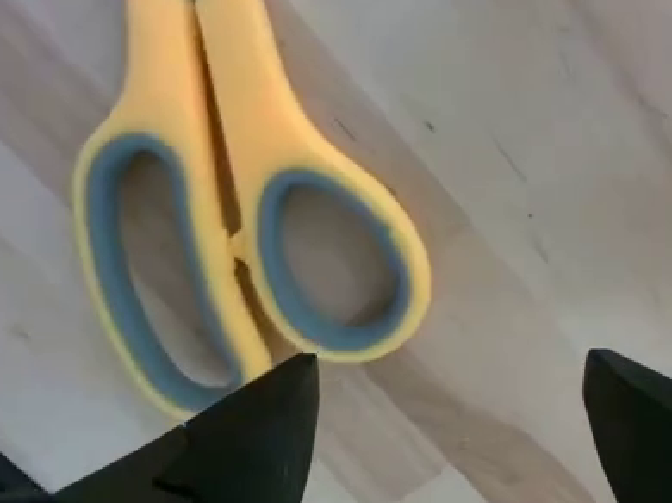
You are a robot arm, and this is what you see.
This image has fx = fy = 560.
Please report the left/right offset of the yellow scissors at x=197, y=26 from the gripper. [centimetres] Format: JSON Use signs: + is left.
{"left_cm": 5.3}
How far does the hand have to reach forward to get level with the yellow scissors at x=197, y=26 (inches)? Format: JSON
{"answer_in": 1.1}
